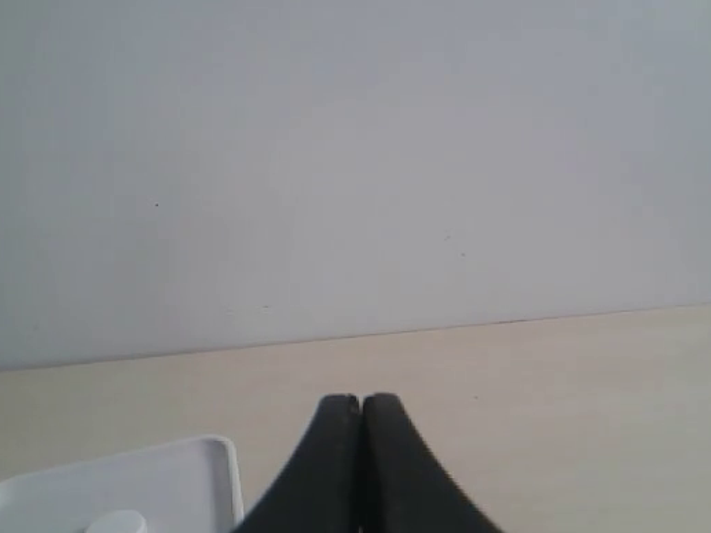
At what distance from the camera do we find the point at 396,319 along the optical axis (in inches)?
28.87

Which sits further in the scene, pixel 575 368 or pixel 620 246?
pixel 620 246

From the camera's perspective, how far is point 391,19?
0.611 metres

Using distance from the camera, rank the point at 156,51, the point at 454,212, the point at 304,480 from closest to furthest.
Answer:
the point at 304,480 → the point at 156,51 → the point at 454,212

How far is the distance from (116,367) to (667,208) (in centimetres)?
59.5

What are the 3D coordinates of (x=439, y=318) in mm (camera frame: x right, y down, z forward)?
(91, 56, 734)

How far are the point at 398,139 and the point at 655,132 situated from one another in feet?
0.820

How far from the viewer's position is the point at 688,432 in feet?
1.739

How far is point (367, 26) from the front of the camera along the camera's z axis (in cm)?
61.3

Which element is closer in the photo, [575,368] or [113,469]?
[113,469]

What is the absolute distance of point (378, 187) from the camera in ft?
2.210

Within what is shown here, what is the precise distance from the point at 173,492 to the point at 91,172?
324 mm

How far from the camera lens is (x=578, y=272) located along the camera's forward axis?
0.720 metres

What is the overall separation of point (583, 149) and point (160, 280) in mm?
448

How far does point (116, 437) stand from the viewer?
0.592m

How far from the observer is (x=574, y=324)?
2.379ft

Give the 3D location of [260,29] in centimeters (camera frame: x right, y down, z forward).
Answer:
(-8.6, -21.4, 61.0)

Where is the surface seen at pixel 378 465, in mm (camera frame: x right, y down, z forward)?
(3, 27, 92)

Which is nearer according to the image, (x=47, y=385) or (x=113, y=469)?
(x=113, y=469)

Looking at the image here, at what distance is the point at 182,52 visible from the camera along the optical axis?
2.024 ft

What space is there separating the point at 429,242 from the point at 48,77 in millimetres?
394

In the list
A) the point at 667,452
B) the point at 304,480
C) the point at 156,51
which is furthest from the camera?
the point at 156,51

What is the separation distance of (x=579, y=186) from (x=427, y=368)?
9.41 inches
